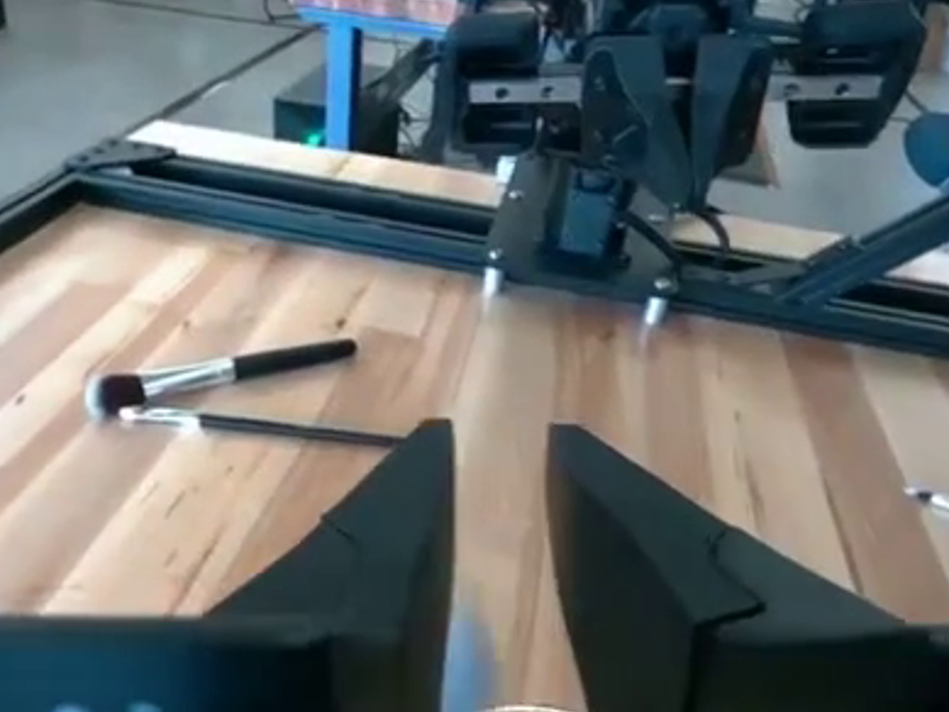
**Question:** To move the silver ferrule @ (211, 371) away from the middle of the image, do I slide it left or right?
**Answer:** Left

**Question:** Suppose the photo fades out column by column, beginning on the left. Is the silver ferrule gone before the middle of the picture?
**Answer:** Yes

